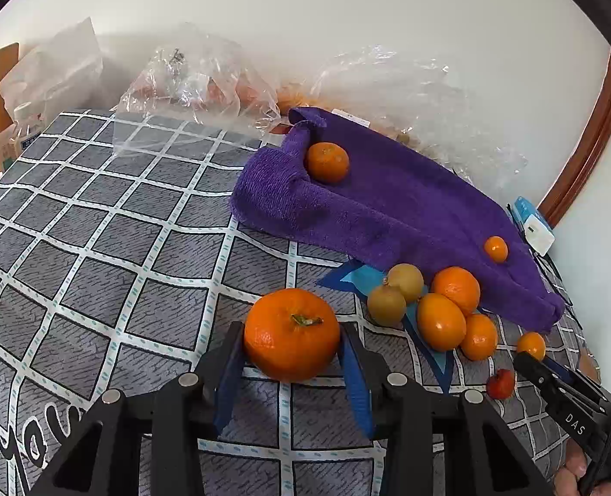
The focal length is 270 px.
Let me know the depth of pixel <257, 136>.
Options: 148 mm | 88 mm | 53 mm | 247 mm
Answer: 247 mm
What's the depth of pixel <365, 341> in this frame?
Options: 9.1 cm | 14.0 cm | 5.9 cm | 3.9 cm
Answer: 14.0 cm
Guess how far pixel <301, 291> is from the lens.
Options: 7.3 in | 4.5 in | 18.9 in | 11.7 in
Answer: 4.5 in
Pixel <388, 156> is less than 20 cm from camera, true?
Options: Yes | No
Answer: No
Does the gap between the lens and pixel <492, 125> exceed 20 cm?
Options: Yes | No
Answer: Yes
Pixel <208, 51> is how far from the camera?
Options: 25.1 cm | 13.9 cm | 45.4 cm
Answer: 25.1 cm
